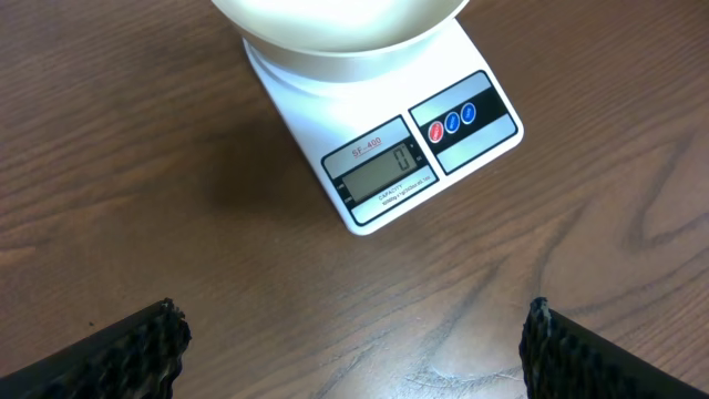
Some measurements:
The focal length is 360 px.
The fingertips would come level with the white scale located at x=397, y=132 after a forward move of 7.1 inches.
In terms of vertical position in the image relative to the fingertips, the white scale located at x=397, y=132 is further up.
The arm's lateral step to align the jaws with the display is 1.0 inches right.
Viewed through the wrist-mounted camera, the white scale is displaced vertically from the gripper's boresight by 0.1 inches up.
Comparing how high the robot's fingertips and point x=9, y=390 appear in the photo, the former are higher.
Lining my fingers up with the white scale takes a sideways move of 1.1 inches right.
